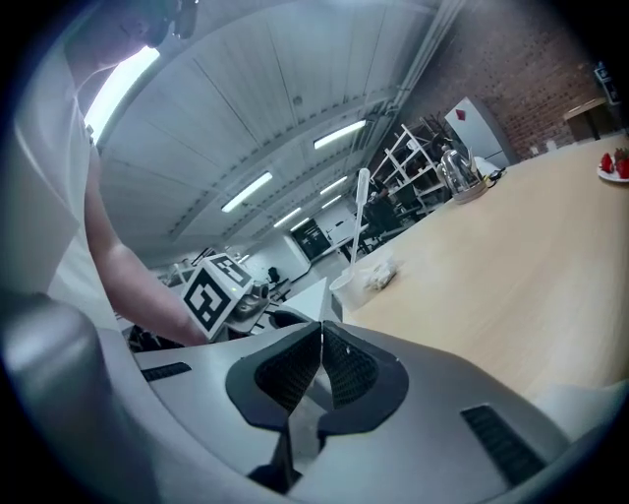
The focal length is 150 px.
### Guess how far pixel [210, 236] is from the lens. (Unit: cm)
approx. 376.4 centimetres

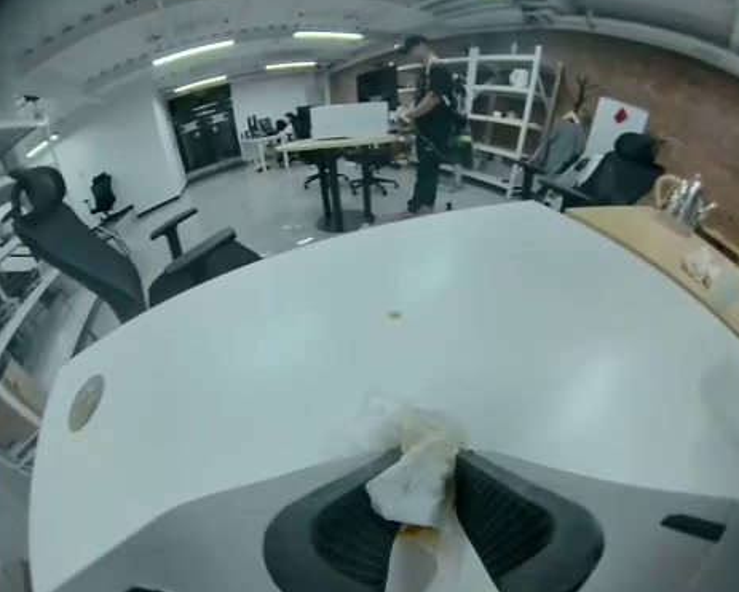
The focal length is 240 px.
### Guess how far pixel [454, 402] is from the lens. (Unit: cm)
approx. 12.3 centimetres

